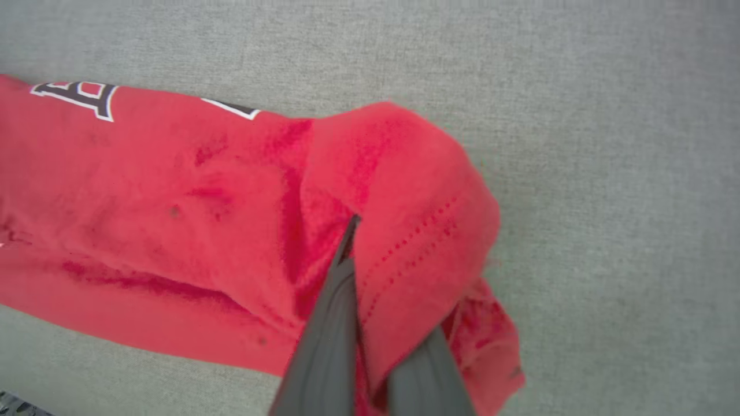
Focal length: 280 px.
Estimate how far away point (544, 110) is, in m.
0.13
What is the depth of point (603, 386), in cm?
12.3
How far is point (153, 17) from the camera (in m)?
0.17
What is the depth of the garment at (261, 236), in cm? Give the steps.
Actual size ~ 13.4 cm
Opposite edges: (252, 368), (270, 112)
Apparent size = sqrt((270 - 252)**2 + (368 - 112)**2) = 257 px
Distance = focal length * actual size / apparent size = 280 * 13.4 / 257 = 14.6 cm
